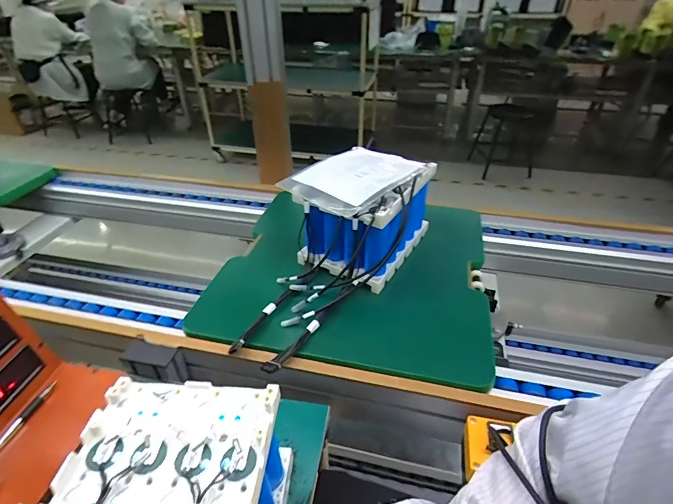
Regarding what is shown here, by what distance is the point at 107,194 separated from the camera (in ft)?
3.582

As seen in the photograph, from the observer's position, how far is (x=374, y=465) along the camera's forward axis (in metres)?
0.843

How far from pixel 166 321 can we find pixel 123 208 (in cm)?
55.3

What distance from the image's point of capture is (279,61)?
33.67 inches

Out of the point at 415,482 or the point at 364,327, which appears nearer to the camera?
the point at 364,327

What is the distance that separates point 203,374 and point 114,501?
1.001 ft

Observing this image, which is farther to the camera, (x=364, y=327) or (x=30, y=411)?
(x=364, y=327)

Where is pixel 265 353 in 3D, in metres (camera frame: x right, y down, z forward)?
(-0.109, 0.156, 0.601)

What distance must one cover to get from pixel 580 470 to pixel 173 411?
14.05 inches

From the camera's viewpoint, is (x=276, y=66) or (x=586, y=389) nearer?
(x=586, y=389)

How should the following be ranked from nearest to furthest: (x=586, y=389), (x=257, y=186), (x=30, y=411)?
(x=30, y=411)
(x=586, y=389)
(x=257, y=186)

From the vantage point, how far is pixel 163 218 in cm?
110.8

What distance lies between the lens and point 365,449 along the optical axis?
2.962 feet

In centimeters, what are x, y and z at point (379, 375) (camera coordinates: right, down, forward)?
(6.3, 17.7, 56.6)

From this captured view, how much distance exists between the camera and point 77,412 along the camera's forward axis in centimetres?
50.2

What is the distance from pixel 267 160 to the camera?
100.4 cm

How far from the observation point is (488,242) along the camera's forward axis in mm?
905

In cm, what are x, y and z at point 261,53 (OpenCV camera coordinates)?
(-16.1, -43.0, 85.1)

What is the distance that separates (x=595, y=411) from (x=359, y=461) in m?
0.671

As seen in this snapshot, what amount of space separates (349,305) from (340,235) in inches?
4.87

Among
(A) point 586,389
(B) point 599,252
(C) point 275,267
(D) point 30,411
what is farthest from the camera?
(B) point 599,252

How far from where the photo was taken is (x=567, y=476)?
0.909 ft

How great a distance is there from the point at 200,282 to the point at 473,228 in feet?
2.843
